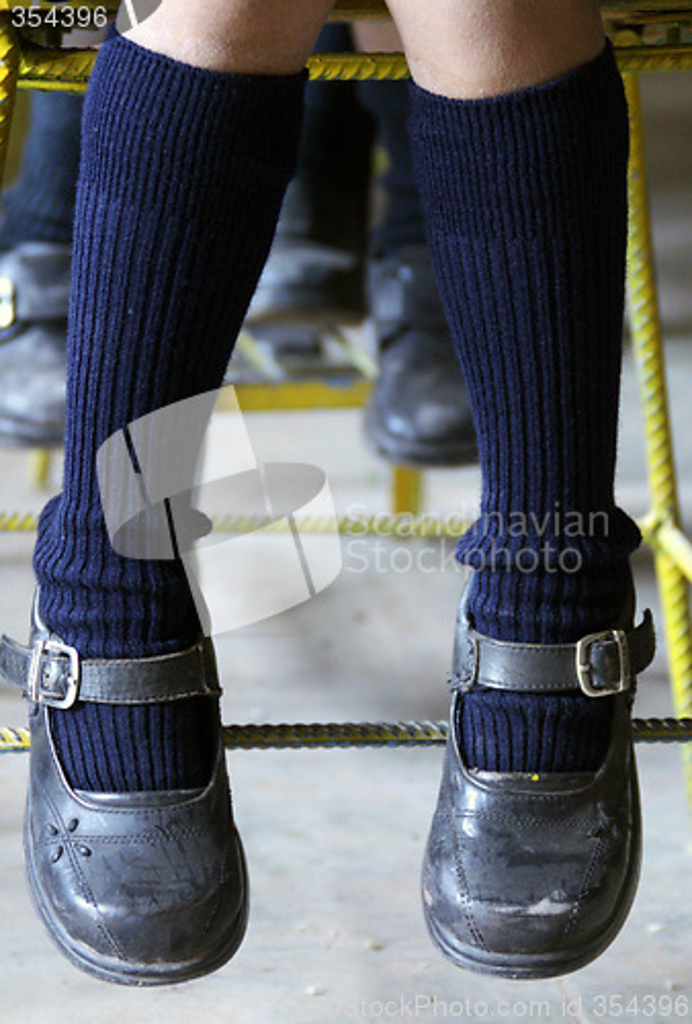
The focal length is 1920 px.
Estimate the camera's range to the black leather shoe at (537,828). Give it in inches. 28.8
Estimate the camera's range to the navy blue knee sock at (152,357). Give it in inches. 28.1
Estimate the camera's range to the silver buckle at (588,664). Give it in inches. 29.0
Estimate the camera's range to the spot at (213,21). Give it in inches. 27.2
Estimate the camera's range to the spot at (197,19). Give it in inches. 27.2
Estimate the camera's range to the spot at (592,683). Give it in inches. 29.0
